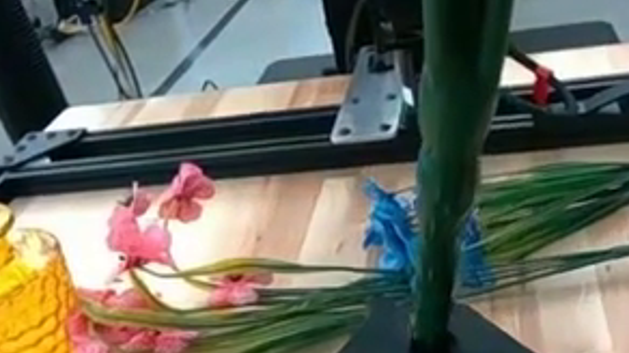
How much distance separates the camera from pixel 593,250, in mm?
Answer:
Around 384mm.
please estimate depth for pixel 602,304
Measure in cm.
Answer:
Around 34.6cm.
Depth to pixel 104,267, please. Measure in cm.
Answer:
Around 47.6cm.
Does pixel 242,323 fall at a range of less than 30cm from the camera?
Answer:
No.
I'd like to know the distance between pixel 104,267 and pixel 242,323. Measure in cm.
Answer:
Around 15.9cm.
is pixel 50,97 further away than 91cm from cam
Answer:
Yes.
